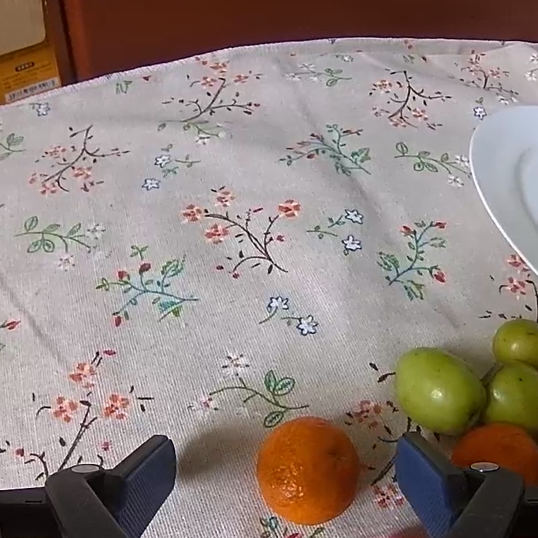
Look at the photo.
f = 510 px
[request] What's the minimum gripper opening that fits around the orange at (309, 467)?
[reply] 32 mm.
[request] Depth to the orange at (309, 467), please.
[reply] 145 mm.
